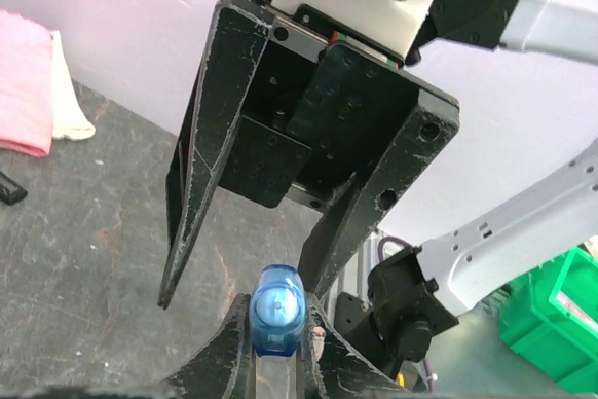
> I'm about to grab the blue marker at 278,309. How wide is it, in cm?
1.4
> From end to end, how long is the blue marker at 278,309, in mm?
23
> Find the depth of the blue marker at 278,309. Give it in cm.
10.7
